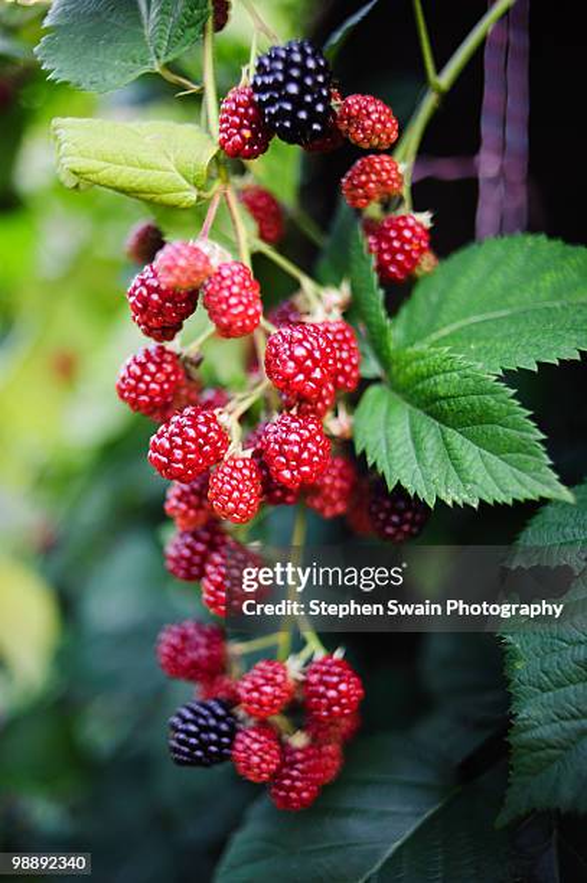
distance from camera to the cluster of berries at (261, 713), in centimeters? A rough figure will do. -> around 26 cm
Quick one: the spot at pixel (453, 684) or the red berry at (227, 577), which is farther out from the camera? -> the spot at pixel (453, 684)
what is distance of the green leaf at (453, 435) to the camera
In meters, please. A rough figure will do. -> around 0.24 m
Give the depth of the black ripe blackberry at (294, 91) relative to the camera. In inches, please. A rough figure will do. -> around 9 in
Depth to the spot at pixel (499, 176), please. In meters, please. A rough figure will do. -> around 0.32 m
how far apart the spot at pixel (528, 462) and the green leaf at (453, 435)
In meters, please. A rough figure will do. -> around 0.02 m
